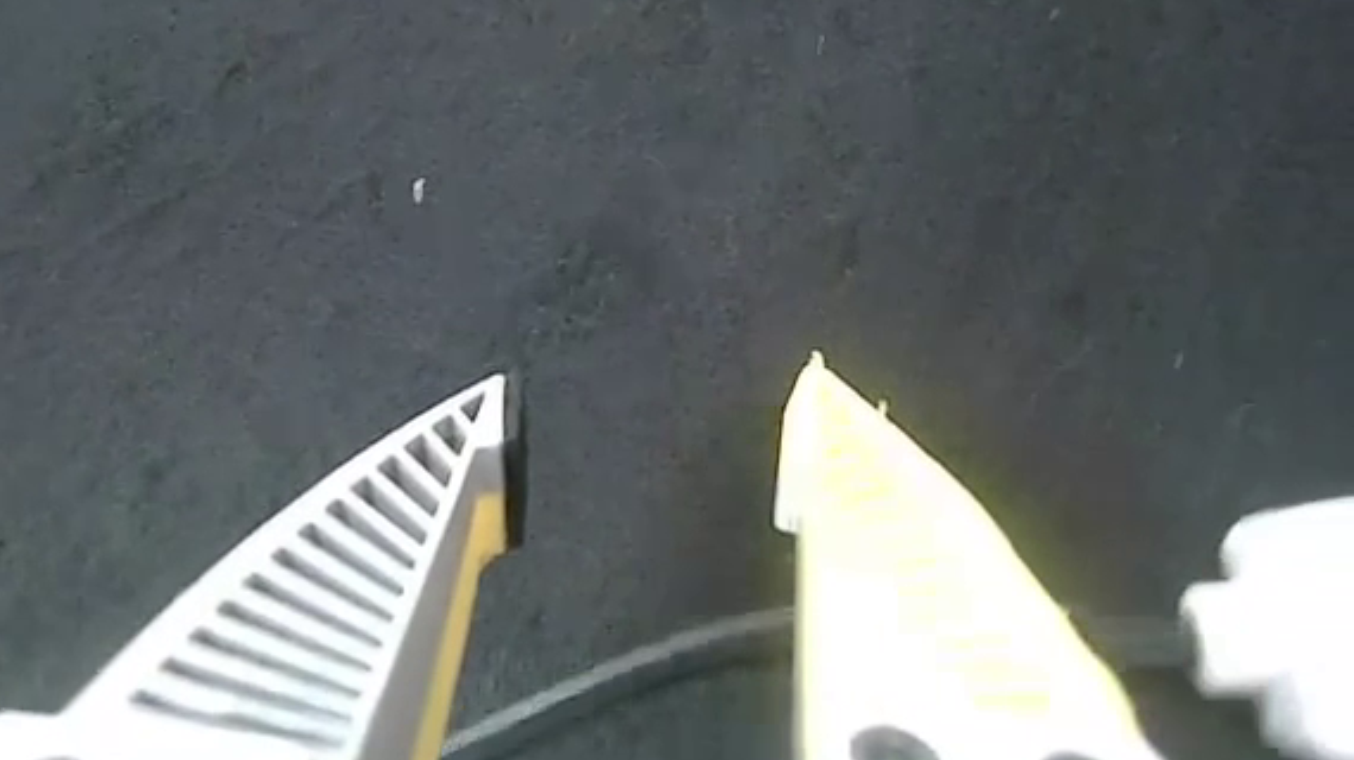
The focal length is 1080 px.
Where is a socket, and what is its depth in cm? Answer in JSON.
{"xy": [1283, 618], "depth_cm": 13.2}
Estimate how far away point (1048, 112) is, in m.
0.166
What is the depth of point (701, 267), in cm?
16.9
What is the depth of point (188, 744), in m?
0.075
